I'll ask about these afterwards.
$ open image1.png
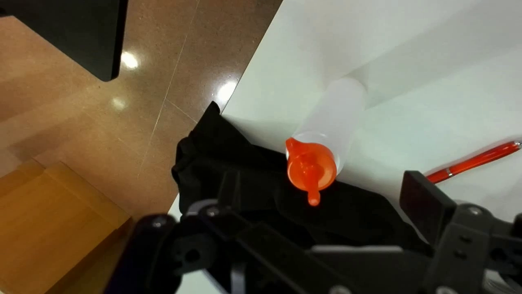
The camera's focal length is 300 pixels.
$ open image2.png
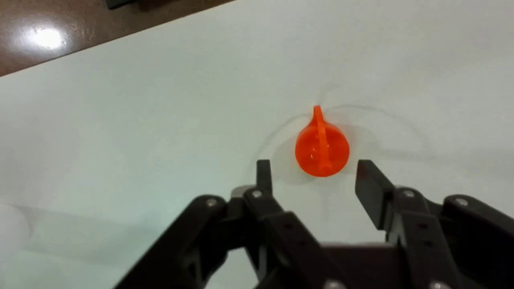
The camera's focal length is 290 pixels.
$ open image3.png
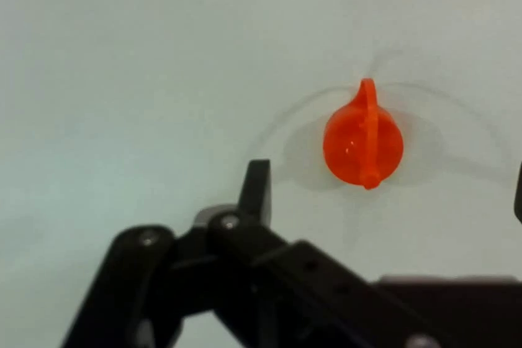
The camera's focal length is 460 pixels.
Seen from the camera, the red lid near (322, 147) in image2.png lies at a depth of 20.9cm.
